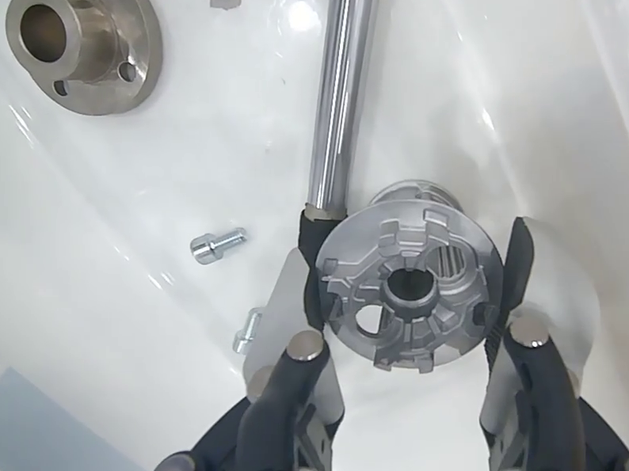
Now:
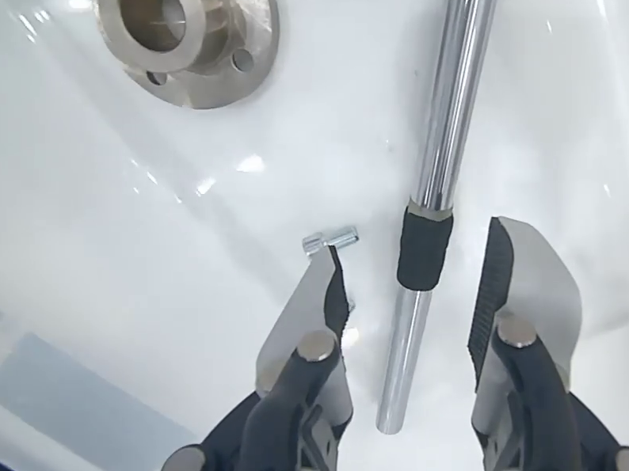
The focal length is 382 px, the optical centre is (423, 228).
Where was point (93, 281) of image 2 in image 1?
[16, 282]
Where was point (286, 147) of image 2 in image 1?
[176, 153]
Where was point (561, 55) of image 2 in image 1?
[414, 61]
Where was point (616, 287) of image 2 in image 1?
hidden
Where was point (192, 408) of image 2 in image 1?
[106, 420]
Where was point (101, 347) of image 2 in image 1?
[24, 351]
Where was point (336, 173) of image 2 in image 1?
[222, 177]
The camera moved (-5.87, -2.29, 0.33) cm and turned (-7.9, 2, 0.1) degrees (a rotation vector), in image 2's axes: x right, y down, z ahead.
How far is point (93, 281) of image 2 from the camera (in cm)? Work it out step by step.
Same point in image 1: (16, 282)
Lens distortion: too large to triangulate
Depth ≈ 17.8 cm
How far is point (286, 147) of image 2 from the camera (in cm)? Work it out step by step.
Same point in image 1: (176, 153)
Lens distortion: small
With the camera's turn undone = (176, 153) rotated by (7.9, -2, -0.1) degrees = (146, 94)
Disparity in x = 146 - 286 = -140 px
Pixels from centre = 146 - 423 = -277 px
Depth = (focal length * move right - pixels from centre * move ahead) / disparity = (382 * (-5.87) - (-277) * 0.33) / (-140) = (-2242.34 - (-91.41)) / (-140) = -2150.93 / (-140) = 15.4 cm
